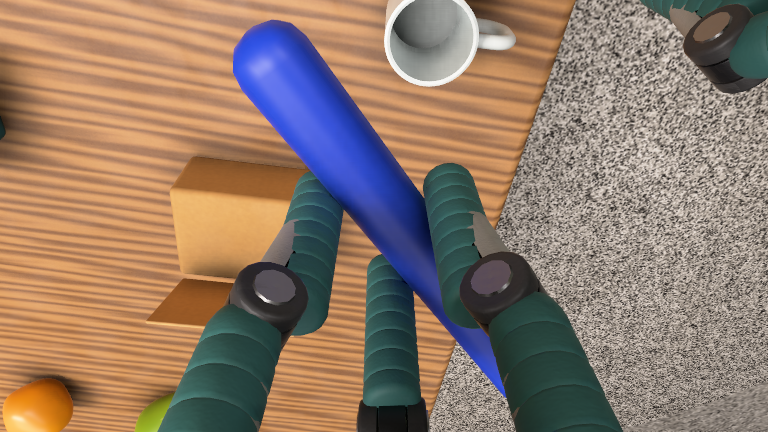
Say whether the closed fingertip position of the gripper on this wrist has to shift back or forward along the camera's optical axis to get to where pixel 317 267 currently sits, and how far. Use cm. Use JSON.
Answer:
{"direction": "back", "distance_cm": 3.1}

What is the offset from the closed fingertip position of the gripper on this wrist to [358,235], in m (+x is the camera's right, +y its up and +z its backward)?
(-0.031, -0.016, -0.442)

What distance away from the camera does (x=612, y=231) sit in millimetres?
1632

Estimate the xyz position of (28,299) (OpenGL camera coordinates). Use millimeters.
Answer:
(-466, -110, -632)

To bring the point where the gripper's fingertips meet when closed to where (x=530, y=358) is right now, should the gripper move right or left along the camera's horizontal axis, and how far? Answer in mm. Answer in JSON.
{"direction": "right", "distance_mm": 21}

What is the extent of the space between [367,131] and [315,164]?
0.047ft

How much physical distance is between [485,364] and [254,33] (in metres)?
0.117

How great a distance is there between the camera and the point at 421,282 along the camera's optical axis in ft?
0.433

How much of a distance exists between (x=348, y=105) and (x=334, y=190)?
0.020m

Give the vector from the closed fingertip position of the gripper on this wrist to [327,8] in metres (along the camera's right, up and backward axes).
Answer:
(-0.050, 0.189, -0.294)

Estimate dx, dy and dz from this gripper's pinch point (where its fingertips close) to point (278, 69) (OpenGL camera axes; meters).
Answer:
(-0.022, 0.036, 0.033)

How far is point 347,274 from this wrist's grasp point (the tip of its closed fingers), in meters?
0.485

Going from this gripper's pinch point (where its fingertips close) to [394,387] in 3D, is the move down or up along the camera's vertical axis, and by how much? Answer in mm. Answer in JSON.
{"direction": "down", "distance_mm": 32}

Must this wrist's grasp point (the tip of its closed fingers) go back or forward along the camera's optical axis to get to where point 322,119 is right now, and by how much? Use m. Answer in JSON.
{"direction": "back", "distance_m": 0.026}

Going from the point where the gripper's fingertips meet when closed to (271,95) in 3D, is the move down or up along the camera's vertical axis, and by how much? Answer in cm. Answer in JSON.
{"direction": "up", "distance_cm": 3.2}

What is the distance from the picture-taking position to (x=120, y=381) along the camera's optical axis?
2.412ft

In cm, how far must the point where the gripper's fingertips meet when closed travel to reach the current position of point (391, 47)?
27.9

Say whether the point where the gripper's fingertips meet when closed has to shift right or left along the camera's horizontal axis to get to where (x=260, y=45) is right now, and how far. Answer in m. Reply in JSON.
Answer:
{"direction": "left", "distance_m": 0.025}

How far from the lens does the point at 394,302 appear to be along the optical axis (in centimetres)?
13.0

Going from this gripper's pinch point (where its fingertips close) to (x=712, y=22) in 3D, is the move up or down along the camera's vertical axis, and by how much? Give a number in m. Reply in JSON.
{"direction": "up", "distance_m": 0.051}
